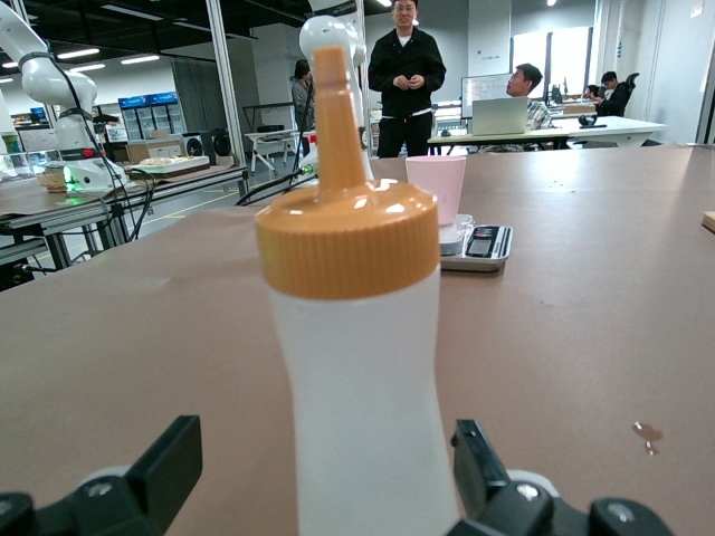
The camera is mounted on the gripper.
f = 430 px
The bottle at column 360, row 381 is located 55 mm from the end effector's fingertips.
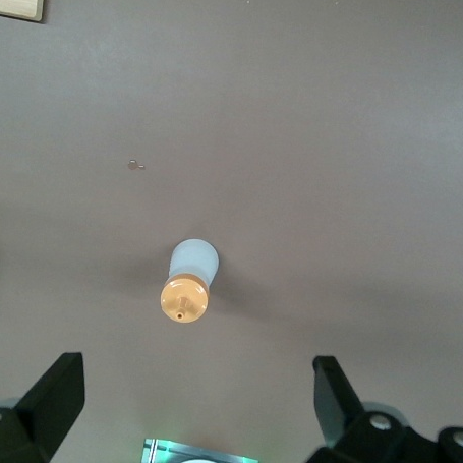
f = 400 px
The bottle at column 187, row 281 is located 278 mm from the end effector's fingertips.
